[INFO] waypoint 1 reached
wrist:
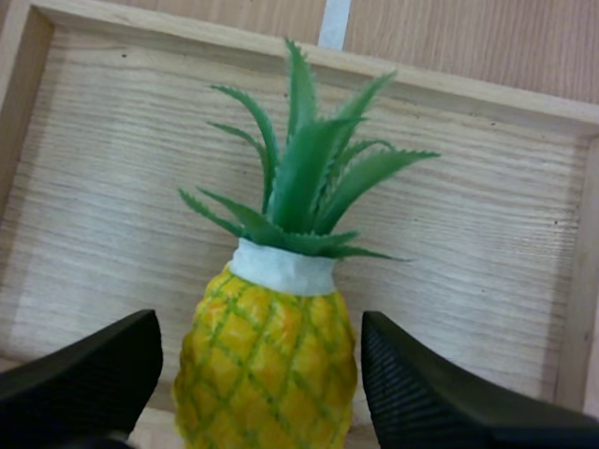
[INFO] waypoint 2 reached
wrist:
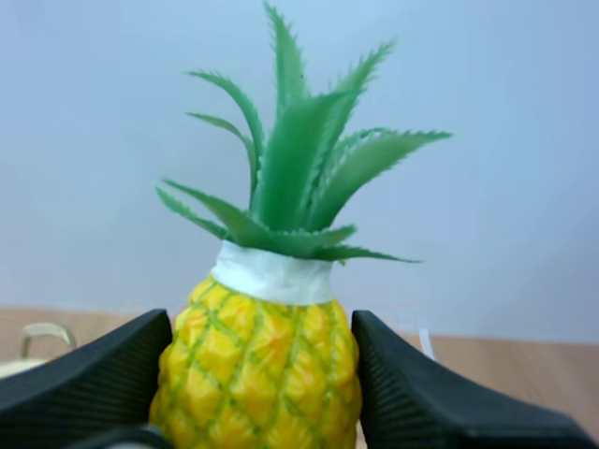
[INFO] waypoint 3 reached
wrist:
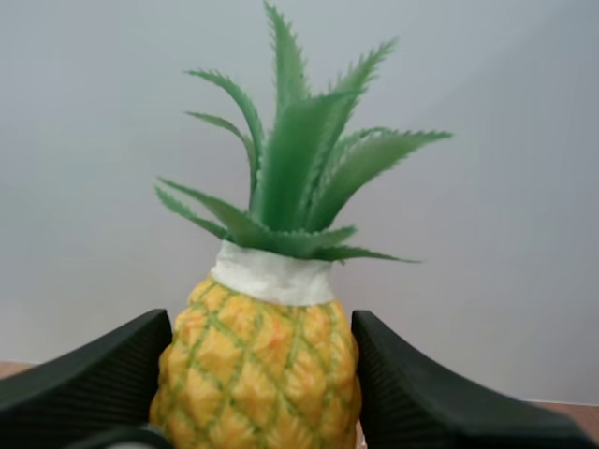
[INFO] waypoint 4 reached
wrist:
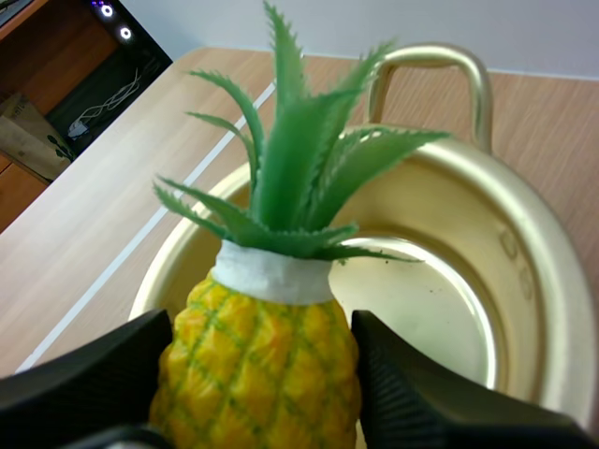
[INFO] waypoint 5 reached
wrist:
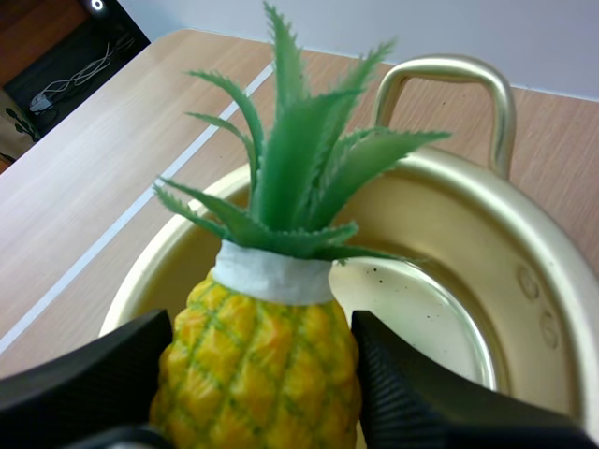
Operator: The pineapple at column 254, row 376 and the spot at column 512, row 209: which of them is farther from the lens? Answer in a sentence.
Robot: For the pineapple at column 254, row 376 versus the spot at column 512, row 209, the deeper object is the spot at column 512, row 209.
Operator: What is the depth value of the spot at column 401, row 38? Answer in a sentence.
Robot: From the viewpoint of this photo, the spot at column 401, row 38 is 0.259 m away.
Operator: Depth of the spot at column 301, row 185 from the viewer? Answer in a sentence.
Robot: The spot at column 301, row 185 lies at roughly 0.092 m from the camera.
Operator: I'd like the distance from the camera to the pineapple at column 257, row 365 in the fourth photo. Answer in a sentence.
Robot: As far as I can tell, the pineapple at column 257, row 365 in the fourth photo is 0.083 m from the camera.
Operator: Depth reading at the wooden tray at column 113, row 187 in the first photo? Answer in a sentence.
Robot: The distance from the camera to the wooden tray at column 113, row 187 in the first photo is 0.157 m.
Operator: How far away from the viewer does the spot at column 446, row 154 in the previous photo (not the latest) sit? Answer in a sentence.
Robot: The spot at column 446, row 154 in the previous photo (not the latest) has a depth from the camera of 0.136 m.
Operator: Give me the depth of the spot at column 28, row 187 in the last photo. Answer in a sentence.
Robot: The camera's distance to the spot at column 28, row 187 in the last photo comes out to 0.353 m.
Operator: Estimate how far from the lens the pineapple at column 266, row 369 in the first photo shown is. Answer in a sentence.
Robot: In camera coordinates, the pineapple at column 266, row 369 in the first photo shown has a depth of 0.097 m.
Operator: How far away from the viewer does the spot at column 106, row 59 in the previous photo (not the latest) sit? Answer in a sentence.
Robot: The distance from the camera to the spot at column 106, row 59 in the previous photo (not the latest) is 2.146 m.
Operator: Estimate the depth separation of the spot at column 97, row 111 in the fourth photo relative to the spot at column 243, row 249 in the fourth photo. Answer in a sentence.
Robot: The camera's distance to the spot at column 97, row 111 in the fourth photo is greater than its distance to the spot at column 243, row 249 in the fourth photo by 2.135 m.
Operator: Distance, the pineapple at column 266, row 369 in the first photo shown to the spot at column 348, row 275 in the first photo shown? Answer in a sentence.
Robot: The spot at column 348, row 275 in the first photo shown lies at a distance from the pineapple at column 266, row 369 in the first photo shown of about 0.068 m.
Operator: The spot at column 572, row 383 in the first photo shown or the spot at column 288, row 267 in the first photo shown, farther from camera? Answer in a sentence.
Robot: Measured from the camera, the farther of the spot at column 572, row 383 in the first photo shown and the spot at column 288, row 267 in the first photo shown is the spot at column 572, row 383 in the first photo shown.
